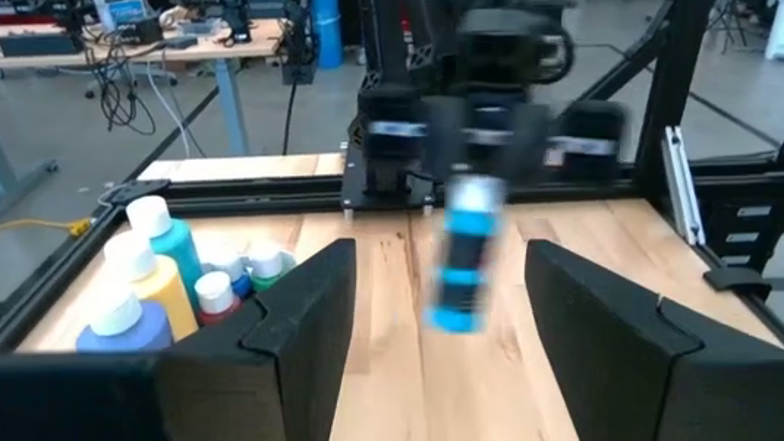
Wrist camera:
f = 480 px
To avoid a collision with the yellow bottle @ <148, 270>, should the gripper sidestep left or right?
Right

Is advancing the gripper 500 mm enough to take its fingertips past the white-capped blue bottle @ <167, 233>?
Yes

With the white-capped blue bottle @ <167, 233> held fixed, is a leftward move what the gripper needs to line up with it?
Yes

